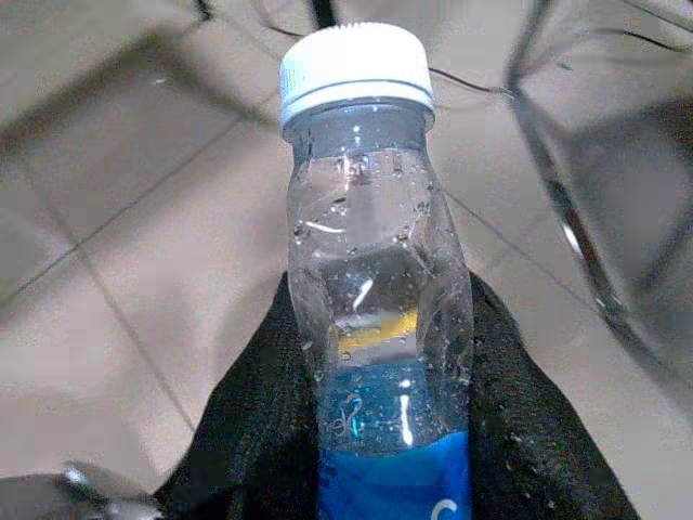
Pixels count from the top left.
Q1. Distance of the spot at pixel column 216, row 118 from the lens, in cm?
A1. 89.7 centimetres.

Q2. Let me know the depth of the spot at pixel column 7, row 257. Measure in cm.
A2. 84.5 centimetres.

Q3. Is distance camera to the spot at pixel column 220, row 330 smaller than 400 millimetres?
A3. No.

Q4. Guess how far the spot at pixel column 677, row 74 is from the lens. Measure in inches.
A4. 31.6 inches.

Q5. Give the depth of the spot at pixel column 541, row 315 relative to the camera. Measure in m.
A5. 0.652 metres.

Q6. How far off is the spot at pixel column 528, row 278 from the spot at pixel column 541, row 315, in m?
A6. 0.060 metres.

